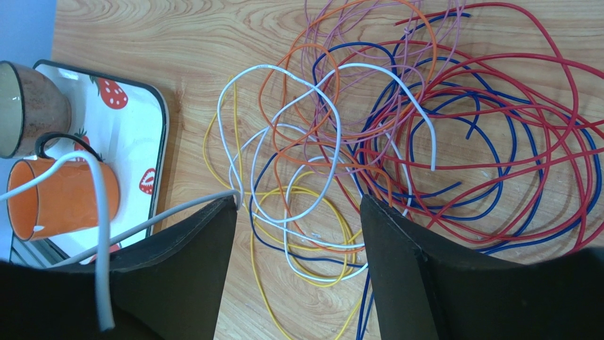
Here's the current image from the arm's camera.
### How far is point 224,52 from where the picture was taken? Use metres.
Close to 0.293 m.

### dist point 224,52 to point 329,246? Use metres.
Close to 0.205 m.

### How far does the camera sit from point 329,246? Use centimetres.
Roughly 24.2 cm from the viewpoint.

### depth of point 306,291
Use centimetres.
The depth is 25.3 cm.

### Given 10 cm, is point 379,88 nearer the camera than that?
no

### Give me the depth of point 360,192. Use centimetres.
It's roughly 21.9 cm from the lens.

